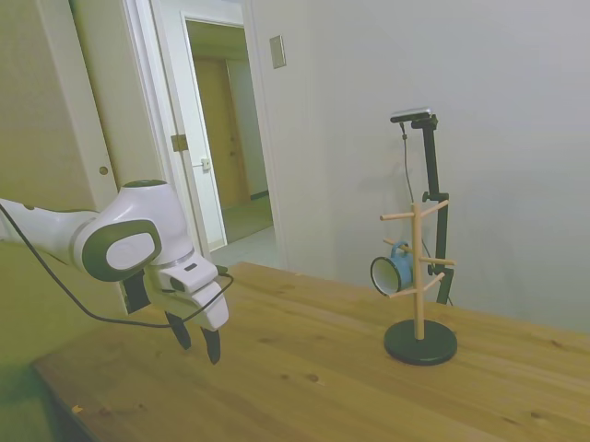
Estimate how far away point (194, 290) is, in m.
0.577
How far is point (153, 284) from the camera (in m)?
0.617
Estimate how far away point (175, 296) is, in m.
0.648
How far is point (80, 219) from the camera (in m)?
0.563
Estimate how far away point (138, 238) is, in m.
0.529
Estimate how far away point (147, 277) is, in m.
0.685
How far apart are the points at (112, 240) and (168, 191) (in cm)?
12.1
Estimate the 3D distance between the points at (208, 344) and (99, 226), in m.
0.282
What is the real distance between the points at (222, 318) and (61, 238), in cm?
27.9
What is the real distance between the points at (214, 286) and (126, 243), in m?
0.158
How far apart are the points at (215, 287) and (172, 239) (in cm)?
10.5
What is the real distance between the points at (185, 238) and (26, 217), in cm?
22.5
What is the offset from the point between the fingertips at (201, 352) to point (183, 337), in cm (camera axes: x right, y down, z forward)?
-3.8, -2.4, 1.4
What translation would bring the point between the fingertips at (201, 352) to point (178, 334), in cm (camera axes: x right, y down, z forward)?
-4.7, -3.2, 0.6
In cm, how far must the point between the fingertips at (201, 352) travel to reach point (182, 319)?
7.2
